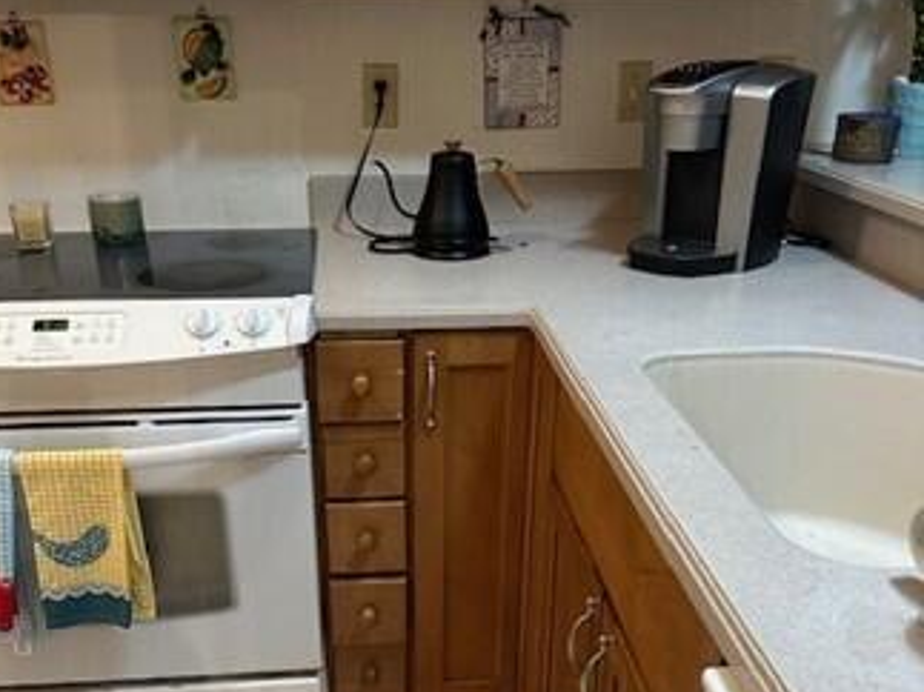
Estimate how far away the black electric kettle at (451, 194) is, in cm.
177.5
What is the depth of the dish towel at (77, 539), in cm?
153.3
